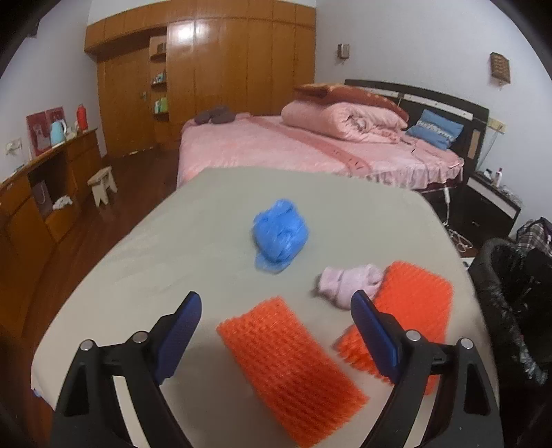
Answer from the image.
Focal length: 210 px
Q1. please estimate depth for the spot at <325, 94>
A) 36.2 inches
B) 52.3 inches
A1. A

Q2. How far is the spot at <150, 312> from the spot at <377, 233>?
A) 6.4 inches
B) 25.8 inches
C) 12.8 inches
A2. C

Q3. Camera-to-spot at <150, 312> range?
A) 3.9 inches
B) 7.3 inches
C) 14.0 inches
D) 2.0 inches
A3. B

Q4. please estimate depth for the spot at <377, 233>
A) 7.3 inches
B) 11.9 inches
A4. B

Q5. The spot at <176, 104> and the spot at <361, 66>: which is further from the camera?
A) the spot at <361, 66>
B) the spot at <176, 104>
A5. B

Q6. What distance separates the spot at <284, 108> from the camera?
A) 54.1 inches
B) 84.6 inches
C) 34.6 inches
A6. A

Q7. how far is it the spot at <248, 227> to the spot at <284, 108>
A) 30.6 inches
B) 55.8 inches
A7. B

